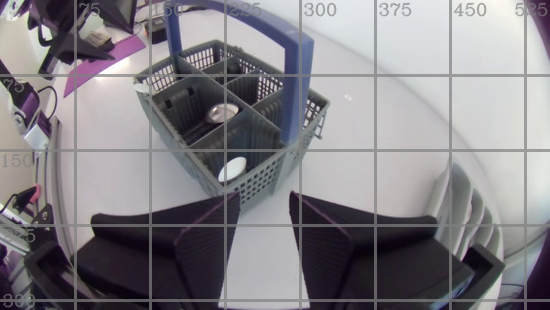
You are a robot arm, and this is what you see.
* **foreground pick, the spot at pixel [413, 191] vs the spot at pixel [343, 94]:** spot at pixel [413, 191]
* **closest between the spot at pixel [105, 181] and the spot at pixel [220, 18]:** spot at pixel [105, 181]
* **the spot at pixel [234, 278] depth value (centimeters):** 19.1
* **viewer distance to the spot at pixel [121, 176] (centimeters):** 24.9
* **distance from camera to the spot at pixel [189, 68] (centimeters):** 24.1
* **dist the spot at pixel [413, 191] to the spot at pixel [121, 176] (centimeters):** 50.5
